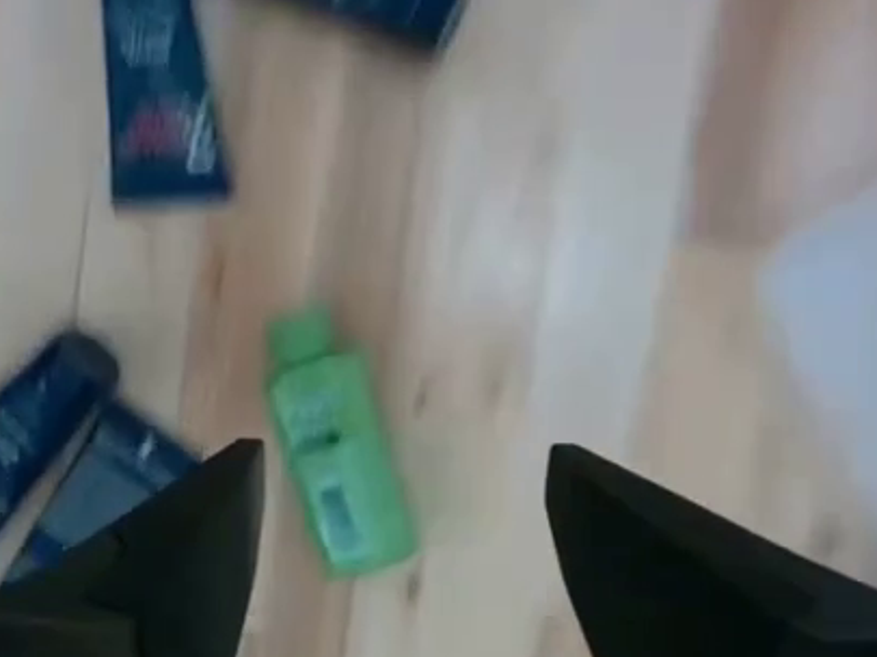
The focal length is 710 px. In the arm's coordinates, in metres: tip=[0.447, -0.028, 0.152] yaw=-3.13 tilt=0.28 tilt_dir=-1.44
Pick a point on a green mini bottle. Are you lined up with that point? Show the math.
Green mini bottle: at (327, 416)
Going straight down, the gripper lands at: (382, 365)
Gap right in the image ≈ -0.020 m
Gap up in the image ≈ -0.016 m
Image right, in the arm's axes = (cos(yaw), sin(yaw)) = (cos(-3.13), sin(-3.13)) = (-1.000, -0.012)
Image up, in the arm's axes = (-sin(yaw), cos(yaw)) = (0.012, -1.000)
Move = gap right × image right + gap up × image up = -0.020 × (-1.000, -0.012) + (-0.016) × (0.012, -1.000) = (0.020, 0.016) m
New position = tip + move = (0.447, -0.028) + (0.020, 0.016) = (0.467, -0.012) m
Length of the move = √(0.020² + 0.016²) = 0.026 m
Lined up (within 0.02 m)? 0.026 ≥ 0.02, so no
